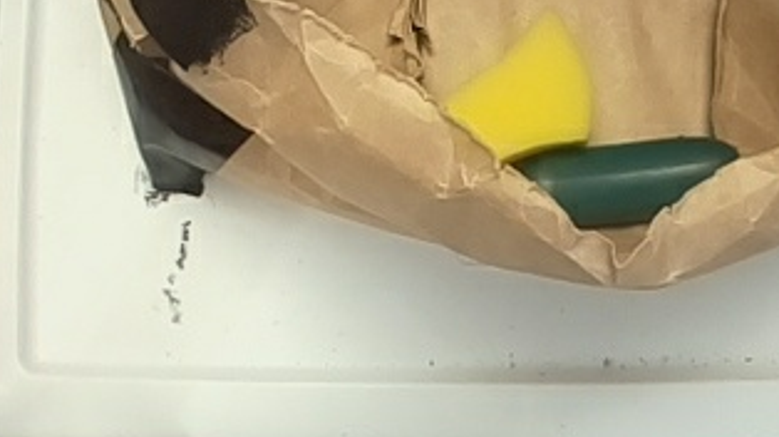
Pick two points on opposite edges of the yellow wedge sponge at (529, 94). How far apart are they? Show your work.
Real size ≈ 3.4 cm
Edges: (501, 63), (572, 142)
Size in pixels = √((572 - 501)² + (142 - 63)²) = 106 px
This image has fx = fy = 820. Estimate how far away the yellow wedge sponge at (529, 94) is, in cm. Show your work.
Distance from the camera = focal length × real size / size in pixels = 820 × 3.4 / 106 = 26.3 cm
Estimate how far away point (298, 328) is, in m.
0.289
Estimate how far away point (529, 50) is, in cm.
26.5
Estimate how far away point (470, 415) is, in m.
0.283
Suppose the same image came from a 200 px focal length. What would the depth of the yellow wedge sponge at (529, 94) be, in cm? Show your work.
Distance from the camera = focal length × real size / size in pixels = 200 × 3.4 / 106 = 6.4 cm
